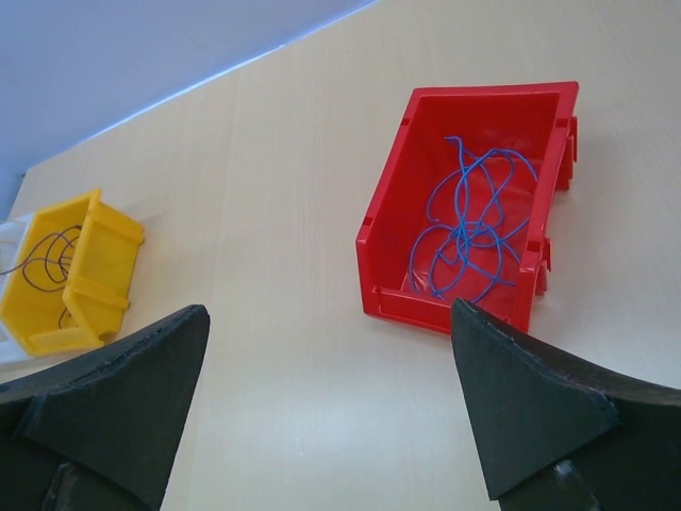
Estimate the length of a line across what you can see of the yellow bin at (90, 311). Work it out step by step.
True size ≈ 18.4 cm
Edges: (45, 355), (101, 202)
Size in pixels = sqrt((101 - 45)^2 + (355 - 202)^2) = 163 px
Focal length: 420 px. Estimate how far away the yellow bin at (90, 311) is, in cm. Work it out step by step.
Distance from the camera = focal length * true size / size in pixels = 420 * 18.4 / 163 = 47.4 cm
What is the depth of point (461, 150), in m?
0.350
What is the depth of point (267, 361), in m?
0.383
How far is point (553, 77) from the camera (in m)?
0.376
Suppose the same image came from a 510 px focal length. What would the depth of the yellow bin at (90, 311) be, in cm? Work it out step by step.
Distance from the camera = focal length * true size / size in pixels = 510 * 18.4 / 163 = 57.6 cm
